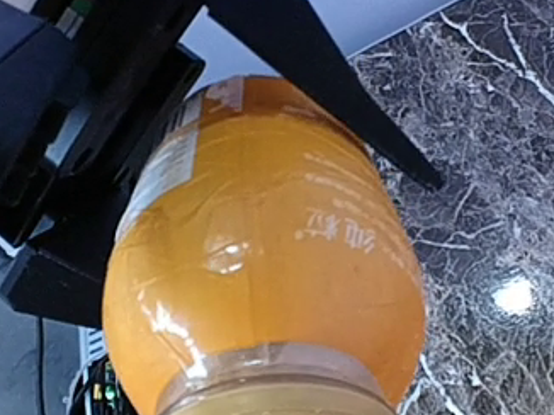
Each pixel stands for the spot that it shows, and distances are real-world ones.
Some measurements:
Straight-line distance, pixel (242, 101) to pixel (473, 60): 18 inches.
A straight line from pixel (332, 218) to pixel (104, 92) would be 2 inches long.
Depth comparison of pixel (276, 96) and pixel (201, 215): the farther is pixel (276, 96).
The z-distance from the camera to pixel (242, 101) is 5 inches.
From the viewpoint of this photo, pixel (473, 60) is 21 inches away.
